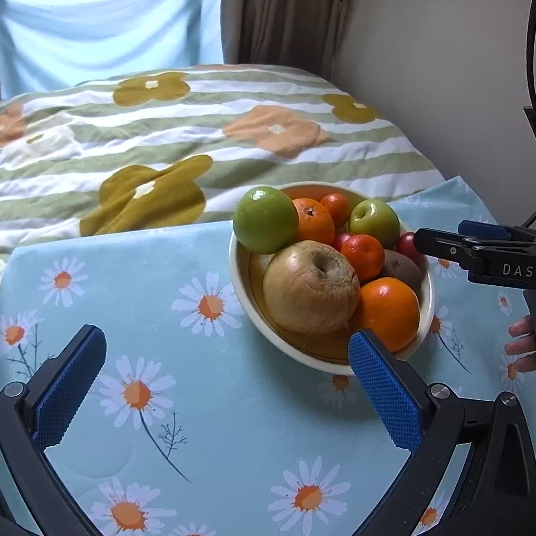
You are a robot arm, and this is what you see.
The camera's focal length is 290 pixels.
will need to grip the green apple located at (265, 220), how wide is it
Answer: 0.050 m
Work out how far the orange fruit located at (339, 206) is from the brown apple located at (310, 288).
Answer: 0.129 m
